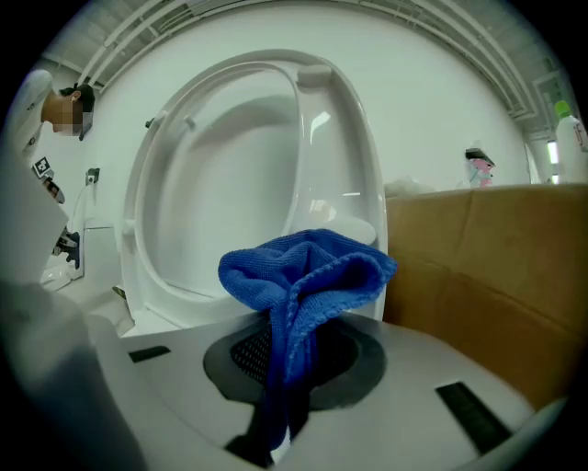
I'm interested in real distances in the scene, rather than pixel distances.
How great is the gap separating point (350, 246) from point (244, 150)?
8.43 inches

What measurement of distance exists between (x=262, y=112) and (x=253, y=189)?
0.148 meters

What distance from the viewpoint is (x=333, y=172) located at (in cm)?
16.9

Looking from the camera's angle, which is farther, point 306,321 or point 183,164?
point 183,164

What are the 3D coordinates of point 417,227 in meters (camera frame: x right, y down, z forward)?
(0.113, -0.009, 0.106)

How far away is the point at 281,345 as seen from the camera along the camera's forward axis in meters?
0.073

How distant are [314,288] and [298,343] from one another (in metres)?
0.035

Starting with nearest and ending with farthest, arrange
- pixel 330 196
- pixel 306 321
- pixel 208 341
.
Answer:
pixel 208 341, pixel 306 321, pixel 330 196

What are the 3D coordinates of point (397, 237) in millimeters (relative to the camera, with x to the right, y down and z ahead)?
(106, 0, 128)

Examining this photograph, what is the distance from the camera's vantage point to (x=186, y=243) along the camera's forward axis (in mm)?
202

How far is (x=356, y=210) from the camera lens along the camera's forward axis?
14.6 centimetres

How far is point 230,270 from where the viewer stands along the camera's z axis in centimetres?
9.8

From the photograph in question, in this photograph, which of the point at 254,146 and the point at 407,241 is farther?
the point at 254,146

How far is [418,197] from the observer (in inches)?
4.33

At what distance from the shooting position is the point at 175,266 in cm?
20.4

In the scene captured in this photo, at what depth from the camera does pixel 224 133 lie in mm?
200

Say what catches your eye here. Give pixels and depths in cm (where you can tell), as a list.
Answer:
- cloth (303, 272)
- raised seat (238, 184): 19.5 cm

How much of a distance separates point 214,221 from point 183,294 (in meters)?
0.136
